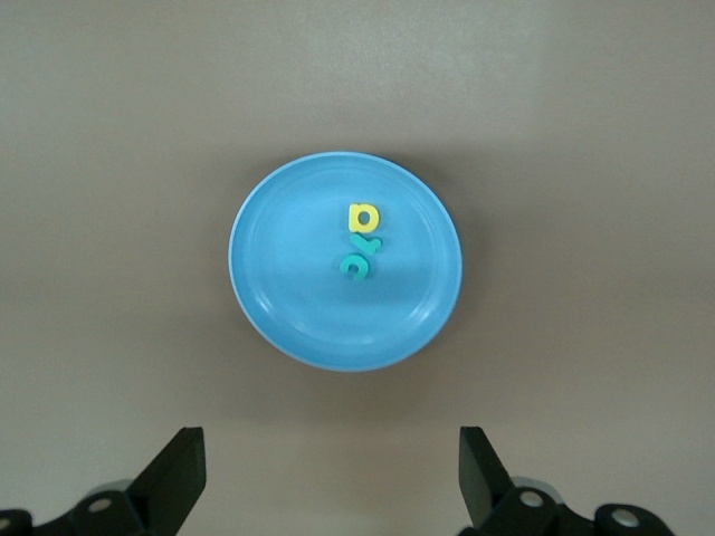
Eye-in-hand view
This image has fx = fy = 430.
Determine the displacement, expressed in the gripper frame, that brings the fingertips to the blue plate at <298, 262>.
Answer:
Left 4.5 centimetres, up 5.1 centimetres, forward 22.7 centimetres.
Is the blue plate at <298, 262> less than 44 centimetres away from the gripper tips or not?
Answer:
Yes.
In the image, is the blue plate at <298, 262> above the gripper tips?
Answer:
Yes.
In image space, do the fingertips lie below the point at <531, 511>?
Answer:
No.
